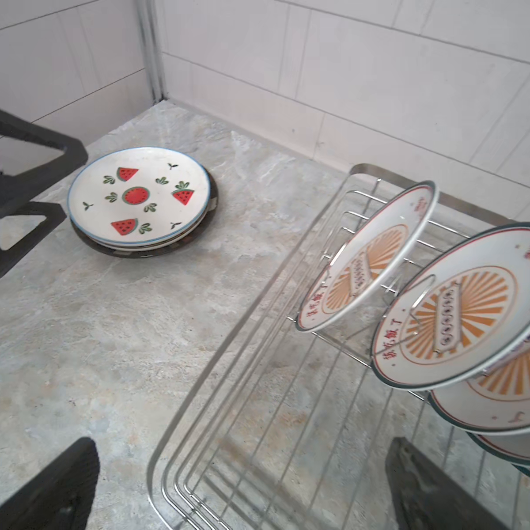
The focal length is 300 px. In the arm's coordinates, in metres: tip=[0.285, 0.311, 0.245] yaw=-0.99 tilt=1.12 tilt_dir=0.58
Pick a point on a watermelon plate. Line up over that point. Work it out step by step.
Watermelon plate: pixel (138, 196)
Where the gripper would land: (231, 504)
Offset right in the image ≈ -0.141 m
Offset up in the image ≈ 0.363 m
Image right, in the arm's axes = (cos(yaw), sin(yaw)) = (cos(-0.99), sin(-0.99)) = (0.549, -0.836)
Image up, in the arm's axes = (-sin(yaw), cos(yaw)) = (0.836, 0.549)
Move = offset right * image right + offset up * image up = -0.141 * (0.549, -0.836) + 0.363 * (0.836, 0.549) = (0.226, 0.317) m
Goal = tip + move = (0.285, 0.311) + (0.226, 0.317) = (0.511, 0.628) m
Distance to move = sqrt(0.226^2 + 0.317^2) = 0.389 m
Lined up before the move (within 0.02 m)? 0.389 >= 0.02, so no
